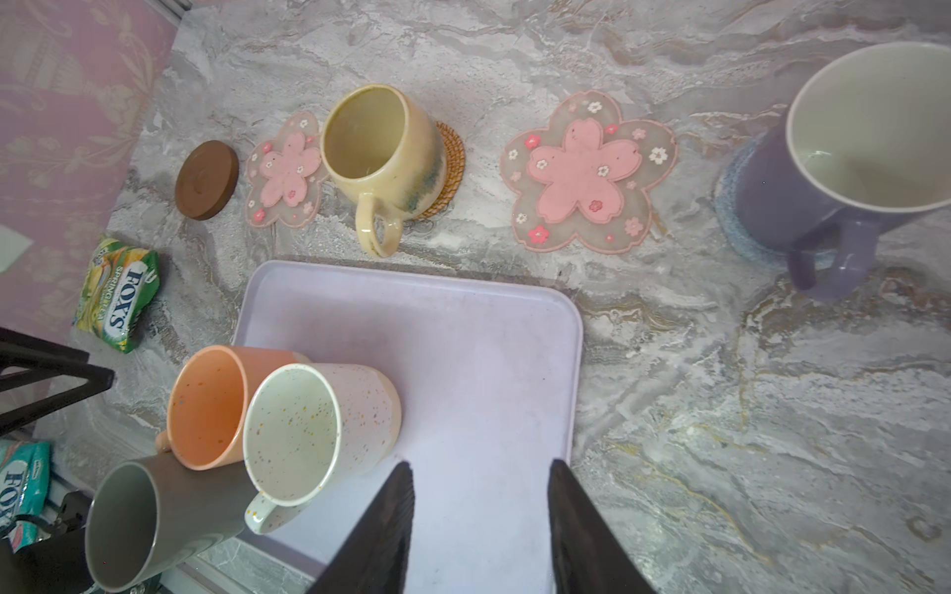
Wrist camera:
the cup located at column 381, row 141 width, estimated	9.6 cm.
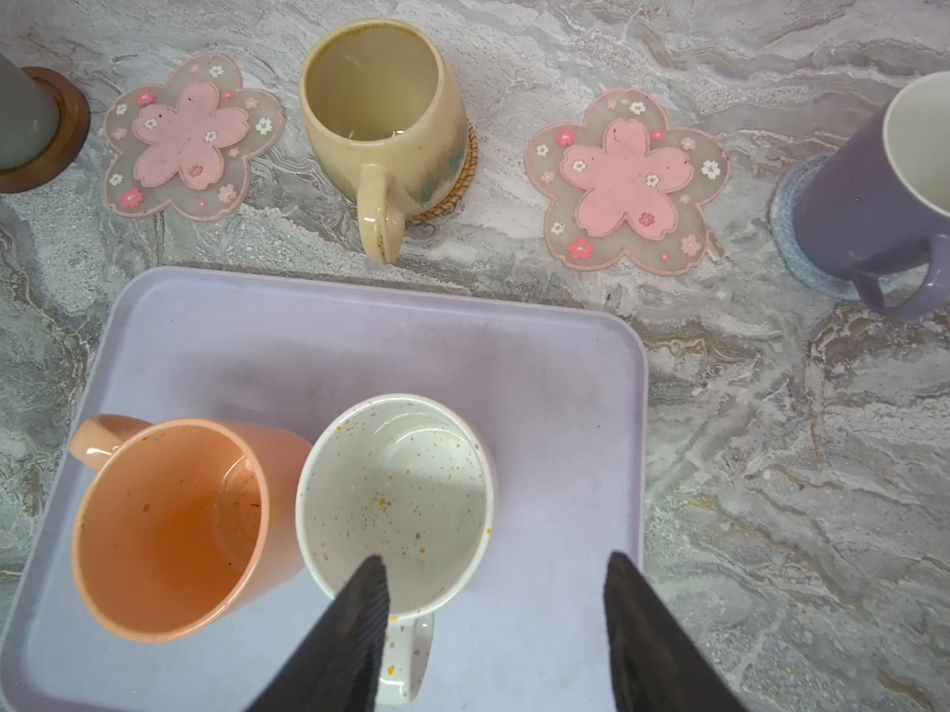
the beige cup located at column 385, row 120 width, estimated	9.2 cm.
